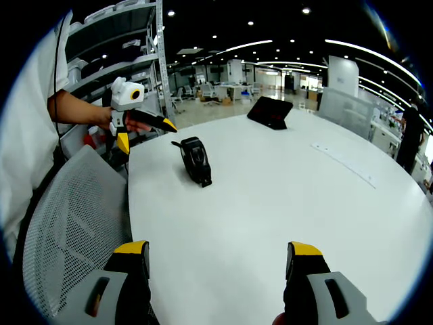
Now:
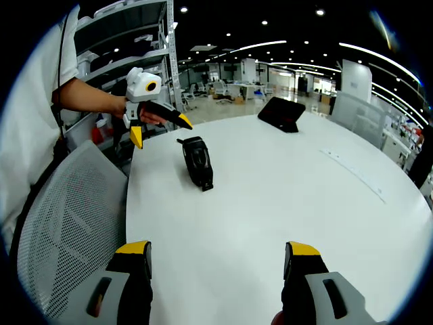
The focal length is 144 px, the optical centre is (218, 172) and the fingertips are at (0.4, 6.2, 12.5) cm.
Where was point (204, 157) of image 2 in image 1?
[202, 155]
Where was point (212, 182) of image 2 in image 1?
[210, 178]
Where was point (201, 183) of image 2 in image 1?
[201, 180]
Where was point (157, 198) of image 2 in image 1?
[158, 197]
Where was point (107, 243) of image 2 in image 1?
[111, 246]
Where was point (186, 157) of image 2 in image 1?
[184, 156]
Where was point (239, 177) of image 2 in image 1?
[235, 173]
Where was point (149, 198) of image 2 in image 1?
[149, 199]
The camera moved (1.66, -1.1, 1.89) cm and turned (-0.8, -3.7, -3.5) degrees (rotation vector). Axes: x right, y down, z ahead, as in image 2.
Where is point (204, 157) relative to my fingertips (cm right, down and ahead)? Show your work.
In image 1: (202, 155)
Lens distortion: small
With the camera's turn undone = (202, 155) rotated by (0.8, 3.7, 3.5) degrees = (212, 152)
Parallax in x = 212 - 204 = 8 px, too small to triangulate
Estimated depth ≈ 28.2 cm
Right of the camera = (x - centre x) × depth / focal length = (204 - 218) × 28.2 / 144 = -2.7 cm
Down from the camera = (y - centre y) × depth / focal length = (157 - 172) × 28.2 / 144 = -2.9 cm
From the fingertips = (right, down, depth) - fingertips = (-2.7, -2.9, 28.2) - (0.4, 6.2, 12.5) = (-3.1, -9.1, 15.7) cm
Between the fingers? no
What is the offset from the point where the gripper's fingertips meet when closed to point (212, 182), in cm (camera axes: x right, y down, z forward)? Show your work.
In image 1: (210, 178)
Lens distortion: small
With the camera's turn undone = (210, 178) rotated by (0.8, 3.7, 3.5) degrees = (219, 176)
Parallax in x = 219 - 212 = 7 px, too small to triangulate
Estimated depth ≈ 30.2 cm
Right of the camera = (x - centre x) × depth / focal length = (212 - 218) × 30.2 / 144 = -1.3 cm
Down from the camera = (y - centre y) × depth / focal length = (182 - 172) × 30.2 / 144 = 2.1 cm
From the fingertips = (right, down, depth) - fingertips = (-1.3, 2.1, 30.2) - (0.4, 6.2, 12.5) = (-1.7, -4.1, 17.7) cm
Between the fingers? no
